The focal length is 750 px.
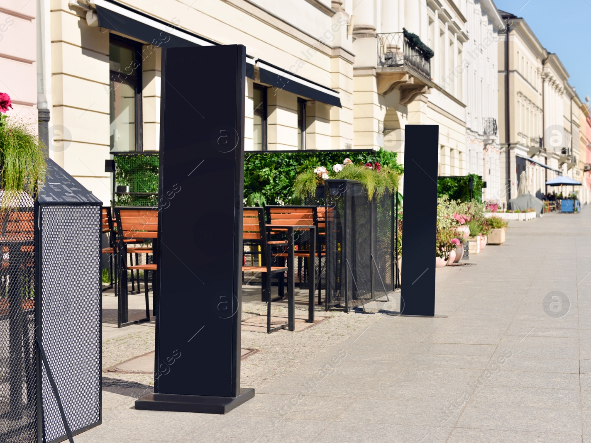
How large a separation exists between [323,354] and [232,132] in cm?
263

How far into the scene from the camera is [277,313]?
359 inches

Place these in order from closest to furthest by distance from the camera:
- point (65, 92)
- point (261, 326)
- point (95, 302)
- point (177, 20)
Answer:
point (95, 302)
point (261, 326)
point (65, 92)
point (177, 20)

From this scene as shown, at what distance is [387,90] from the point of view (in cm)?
2467

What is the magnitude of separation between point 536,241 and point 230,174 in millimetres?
20321

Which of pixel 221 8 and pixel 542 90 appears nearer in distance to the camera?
pixel 221 8

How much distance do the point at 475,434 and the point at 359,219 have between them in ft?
17.8

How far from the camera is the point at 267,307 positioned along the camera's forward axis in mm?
8029

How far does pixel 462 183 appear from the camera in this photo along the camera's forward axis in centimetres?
2477

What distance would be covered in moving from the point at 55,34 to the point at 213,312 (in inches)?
300

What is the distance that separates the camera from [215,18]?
15.2 m

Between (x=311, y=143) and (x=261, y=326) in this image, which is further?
(x=311, y=143)

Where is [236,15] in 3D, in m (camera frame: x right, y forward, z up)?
(-1.25, 16.01, 4.37)

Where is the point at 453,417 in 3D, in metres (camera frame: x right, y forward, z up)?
(0.99, 4.71, -1.23)

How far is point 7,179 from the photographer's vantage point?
3.87 meters

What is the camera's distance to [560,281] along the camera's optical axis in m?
12.5

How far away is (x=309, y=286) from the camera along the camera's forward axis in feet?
27.9

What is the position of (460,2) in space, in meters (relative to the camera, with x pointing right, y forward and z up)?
(8.45, 38.53, 11.21)

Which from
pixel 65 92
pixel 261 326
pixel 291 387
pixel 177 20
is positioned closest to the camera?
pixel 291 387

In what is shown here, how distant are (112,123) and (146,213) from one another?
505 centimetres

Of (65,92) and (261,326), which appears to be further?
(65,92)

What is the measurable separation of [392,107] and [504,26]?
31.3 meters

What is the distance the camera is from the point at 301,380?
577 cm
